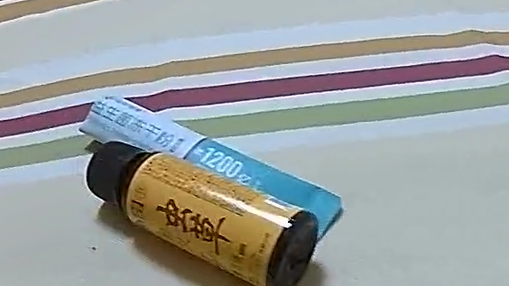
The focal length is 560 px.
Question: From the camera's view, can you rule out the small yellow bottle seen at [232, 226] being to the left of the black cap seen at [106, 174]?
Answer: Yes

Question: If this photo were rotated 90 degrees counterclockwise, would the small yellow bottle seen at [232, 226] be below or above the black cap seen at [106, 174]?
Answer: Above

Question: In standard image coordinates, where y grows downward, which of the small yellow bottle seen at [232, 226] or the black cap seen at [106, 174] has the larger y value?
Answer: The small yellow bottle

